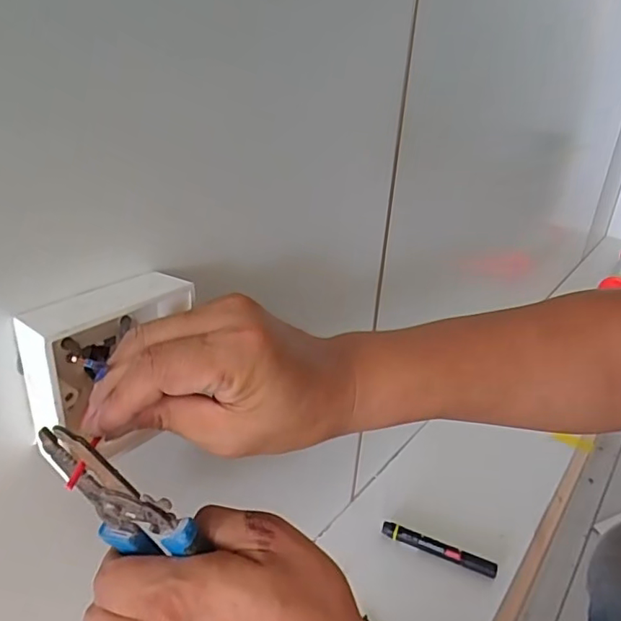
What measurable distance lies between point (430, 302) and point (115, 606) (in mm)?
1120

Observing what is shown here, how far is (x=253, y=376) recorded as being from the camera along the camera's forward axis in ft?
0.80

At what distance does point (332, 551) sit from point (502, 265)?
0.93 metres

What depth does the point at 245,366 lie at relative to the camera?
0.24 meters

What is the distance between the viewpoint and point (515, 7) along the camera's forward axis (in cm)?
119.0

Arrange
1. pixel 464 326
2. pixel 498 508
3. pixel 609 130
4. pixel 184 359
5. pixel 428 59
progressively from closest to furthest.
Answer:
pixel 184 359, pixel 464 326, pixel 498 508, pixel 428 59, pixel 609 130

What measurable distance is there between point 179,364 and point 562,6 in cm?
146.5

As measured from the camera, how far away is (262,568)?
242 mm

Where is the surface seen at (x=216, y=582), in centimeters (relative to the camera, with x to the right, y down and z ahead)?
(-4.2, 12.0, 23.7)

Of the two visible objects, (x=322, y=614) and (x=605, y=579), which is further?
(x=605, y=579)

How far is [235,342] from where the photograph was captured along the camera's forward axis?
0.783ft

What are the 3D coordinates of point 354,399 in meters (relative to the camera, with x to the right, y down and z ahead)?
(0.023, 0.048, 0.286)

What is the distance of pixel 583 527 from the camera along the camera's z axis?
2.935ft

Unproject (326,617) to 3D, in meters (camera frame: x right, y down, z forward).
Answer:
(0.007, 0.134, 0.236)

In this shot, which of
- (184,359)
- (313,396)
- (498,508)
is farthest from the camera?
(498,508)

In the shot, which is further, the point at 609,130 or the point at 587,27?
the point at 609,130

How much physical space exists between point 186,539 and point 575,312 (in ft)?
0.87

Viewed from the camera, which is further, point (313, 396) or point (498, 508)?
point (498, 508)

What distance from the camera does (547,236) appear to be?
1.44m

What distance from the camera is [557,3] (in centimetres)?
124.6

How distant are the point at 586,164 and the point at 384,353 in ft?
5.24

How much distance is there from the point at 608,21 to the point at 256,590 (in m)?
1.60

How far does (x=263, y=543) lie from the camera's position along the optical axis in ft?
0.83
